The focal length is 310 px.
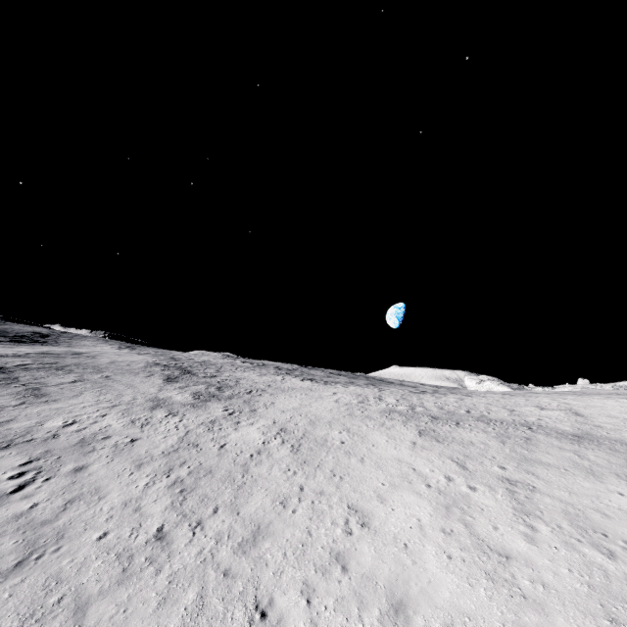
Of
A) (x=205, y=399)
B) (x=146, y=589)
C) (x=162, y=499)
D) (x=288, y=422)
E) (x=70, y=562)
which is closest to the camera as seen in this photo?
(x=146, y=589)

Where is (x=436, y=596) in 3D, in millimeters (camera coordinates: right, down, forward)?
(2663, 6121, 6789)

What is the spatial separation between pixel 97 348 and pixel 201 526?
81.2 meters

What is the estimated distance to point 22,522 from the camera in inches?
374

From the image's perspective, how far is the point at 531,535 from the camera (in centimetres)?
841

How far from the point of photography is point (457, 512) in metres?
9.64

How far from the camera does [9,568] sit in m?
7.82

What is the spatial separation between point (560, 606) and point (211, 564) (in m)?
7.81

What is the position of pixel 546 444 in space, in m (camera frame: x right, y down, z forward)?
(10.62, 5.97, 14.31)

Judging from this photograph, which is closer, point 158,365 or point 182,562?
point 182,562

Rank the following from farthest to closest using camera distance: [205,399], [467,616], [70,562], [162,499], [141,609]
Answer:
[205,399], [162,499], [70,562], [141,609], [467,616]

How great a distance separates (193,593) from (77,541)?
13.9 ft

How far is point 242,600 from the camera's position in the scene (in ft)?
22.8

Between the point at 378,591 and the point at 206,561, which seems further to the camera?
the point at 206,561

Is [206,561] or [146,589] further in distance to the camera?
[206,561]

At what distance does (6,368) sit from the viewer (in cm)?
3012

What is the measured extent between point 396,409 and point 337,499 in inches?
545

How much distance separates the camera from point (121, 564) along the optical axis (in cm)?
802

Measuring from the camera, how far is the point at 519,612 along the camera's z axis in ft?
20.6

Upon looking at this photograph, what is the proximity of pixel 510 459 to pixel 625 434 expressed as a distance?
6.56 meters

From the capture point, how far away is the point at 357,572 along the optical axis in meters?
7.57

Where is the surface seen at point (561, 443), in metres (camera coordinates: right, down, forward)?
(11.30, 5.91, 14.27)

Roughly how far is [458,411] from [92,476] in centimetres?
2092
